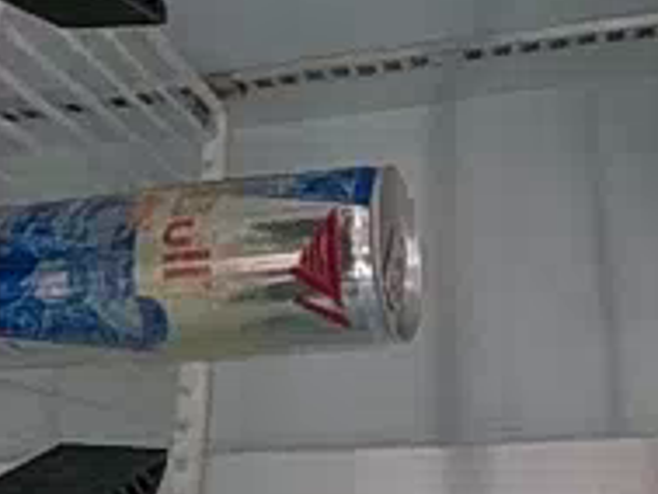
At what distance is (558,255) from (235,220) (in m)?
0.203

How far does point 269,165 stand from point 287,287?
8.91 inches

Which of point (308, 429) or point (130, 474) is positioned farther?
point (308, 429)

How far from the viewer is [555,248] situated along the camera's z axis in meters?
0.363

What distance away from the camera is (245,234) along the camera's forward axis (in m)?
0.210

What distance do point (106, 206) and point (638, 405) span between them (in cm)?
23.8

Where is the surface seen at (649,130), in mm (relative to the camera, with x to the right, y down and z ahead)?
(163, -60, 367)

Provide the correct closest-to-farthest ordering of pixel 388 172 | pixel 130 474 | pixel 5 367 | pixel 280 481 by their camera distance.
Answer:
pixel 130 474 → pixel 388 172 → pixel 5 367 → pixel 280 481

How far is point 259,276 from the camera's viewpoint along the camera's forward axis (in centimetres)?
20.7

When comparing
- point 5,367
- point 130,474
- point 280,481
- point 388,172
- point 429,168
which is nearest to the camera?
point 130,474

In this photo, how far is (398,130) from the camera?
0.411 metres

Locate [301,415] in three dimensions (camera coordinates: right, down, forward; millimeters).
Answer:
(-12, 81, 372)

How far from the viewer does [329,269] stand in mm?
201

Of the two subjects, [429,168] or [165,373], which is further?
[429,168]

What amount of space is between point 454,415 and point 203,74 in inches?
8.56

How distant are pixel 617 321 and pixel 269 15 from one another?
21.8cm

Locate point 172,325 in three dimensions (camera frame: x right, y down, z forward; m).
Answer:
(-0.043, 0.022, 0.219)

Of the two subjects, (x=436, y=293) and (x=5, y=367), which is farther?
(x=436, y=293)

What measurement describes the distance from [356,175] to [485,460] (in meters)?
0.174

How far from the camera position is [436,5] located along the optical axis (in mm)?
346

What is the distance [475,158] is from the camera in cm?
39.2

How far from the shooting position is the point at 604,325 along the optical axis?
34.2cm

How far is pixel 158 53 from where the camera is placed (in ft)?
1.218
